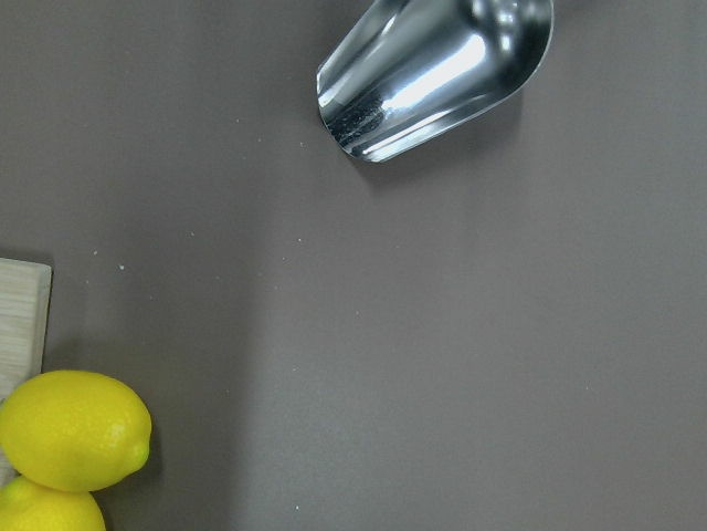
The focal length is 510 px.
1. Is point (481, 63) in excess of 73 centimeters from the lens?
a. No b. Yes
a. No
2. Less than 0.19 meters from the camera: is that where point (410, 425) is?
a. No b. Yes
a. No
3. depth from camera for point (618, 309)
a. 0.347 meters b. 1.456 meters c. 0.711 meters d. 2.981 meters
a. 0.347 meters
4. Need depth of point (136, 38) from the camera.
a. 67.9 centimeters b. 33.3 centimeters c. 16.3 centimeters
b. 33.3 centimeters
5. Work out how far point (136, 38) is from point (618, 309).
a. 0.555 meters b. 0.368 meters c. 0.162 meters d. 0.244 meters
b. 0.368 meters
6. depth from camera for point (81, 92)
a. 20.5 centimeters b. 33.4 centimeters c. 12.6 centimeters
b. 33.4 centimeters
